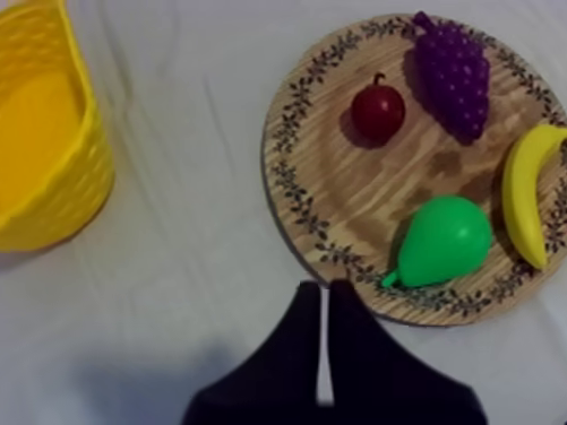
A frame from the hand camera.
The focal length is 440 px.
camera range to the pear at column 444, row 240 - 12.9 inches
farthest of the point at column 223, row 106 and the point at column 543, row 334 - the point at column 223, row 106
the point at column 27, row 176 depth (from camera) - 16.5 inches
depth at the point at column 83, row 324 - 15.1 inches
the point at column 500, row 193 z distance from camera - 15.5 inches
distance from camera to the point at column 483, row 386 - 13.4 inches
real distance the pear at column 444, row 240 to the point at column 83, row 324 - 13.3 inches
